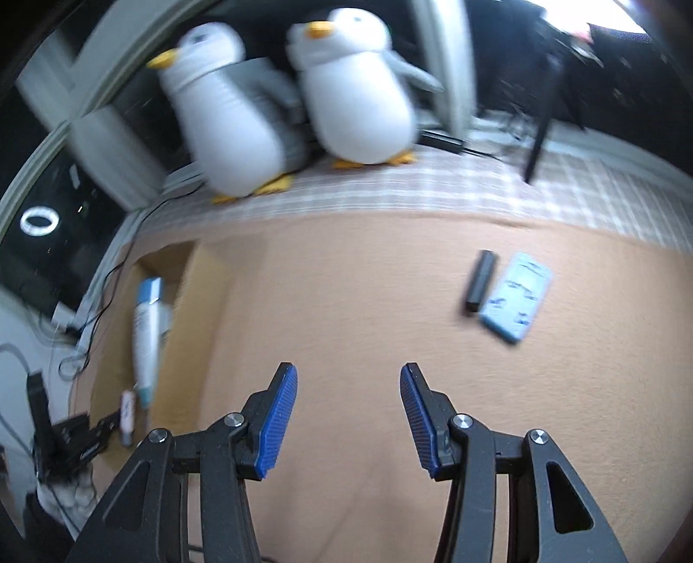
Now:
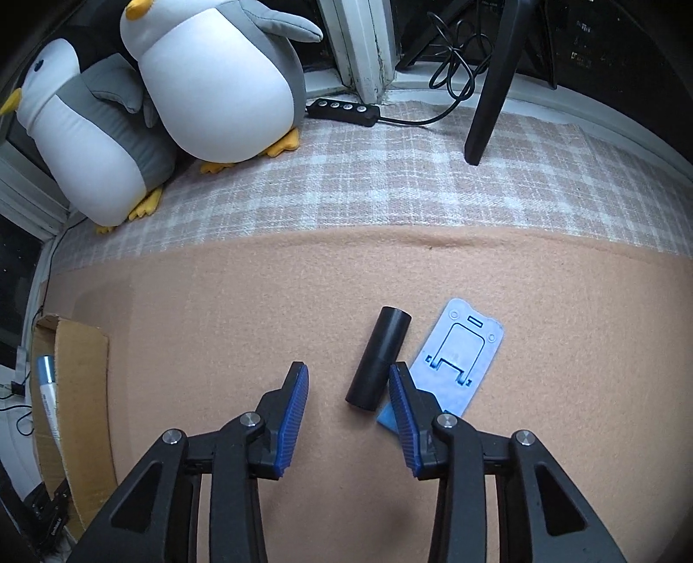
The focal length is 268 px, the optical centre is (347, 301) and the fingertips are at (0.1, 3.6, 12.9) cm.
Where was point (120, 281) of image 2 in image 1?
[249, 235]
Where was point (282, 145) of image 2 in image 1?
[401, 158]
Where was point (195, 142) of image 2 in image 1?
[344, 141]
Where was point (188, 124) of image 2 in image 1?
[342, 126]
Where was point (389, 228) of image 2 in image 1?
[479, 214]
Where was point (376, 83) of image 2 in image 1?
[462, 124]
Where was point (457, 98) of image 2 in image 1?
[516, 138]
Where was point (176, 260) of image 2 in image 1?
[318, 222]
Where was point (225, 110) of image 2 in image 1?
[371, 123]
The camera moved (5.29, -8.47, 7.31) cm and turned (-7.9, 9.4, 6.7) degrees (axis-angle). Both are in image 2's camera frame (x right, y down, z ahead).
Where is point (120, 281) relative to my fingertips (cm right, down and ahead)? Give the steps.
Match in image 1: (249, 235)
Lens distortion: significant, but it mostly cancels in the depth
Corrected for the turn = (249, 235) rotated by (7.9, -9.4, -6.7) degrees = (179, 203)
Parallax in y = 203 - 281 = -78 px
Pixels from centre = 203 - 301 = -98 px
Depth = (focal length × move down - pixels from centre × move ahead) / parallax = (268 × (-8.47) - (-98) × 7.31) / (-78) = (-2269.96 - (-716.38)) / (-78) = -1553.58 / (-78) = 19.9 cm
Right of the camera ≈ -23.2 cm
Down from the camera ≈ -2.0 cm
Offset = (right, down, depth) - fingertips = (-23.2, -2.0, 19.9) - (0.1, 3.6, 12.9) = (-23.3, -5.6, 7.0) cm
Would closing now pinch that exact spot? no
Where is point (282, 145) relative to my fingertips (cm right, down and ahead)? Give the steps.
Match in image 1: (401, 158)
Lens distortion: too large to triangulate
Depth ≈ 19.7 cm
Right of the camera ≈ -5.6 cm
Down from the camera ≈ -13.4 cm
Offset = (right, down, depth) - fingertips = (-5.6, -13.4, 19.7) - (0.1, 3.6, 12.9) = (-5.7, -17.0, 6.8) cm
Would closing now pinch that exact spot? no
